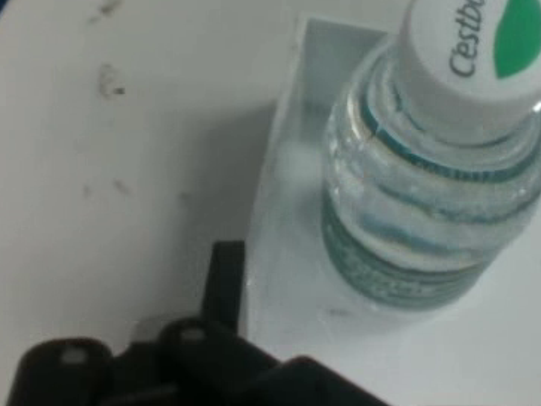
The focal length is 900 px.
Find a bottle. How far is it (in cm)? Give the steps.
Location: (438, 144)
Edge pixels: (356, 70), (539, 199)
Apparent size = √((539 - 356)² + (199 - 70)²) = 224 px
True size ≈ 6.0 cm
Depth = focal length · true size / apparent size = 900 · 6.0 / 224 = 24.1 cm
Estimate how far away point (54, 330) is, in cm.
34.6
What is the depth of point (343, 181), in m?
0.259
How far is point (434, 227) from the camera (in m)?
0.249
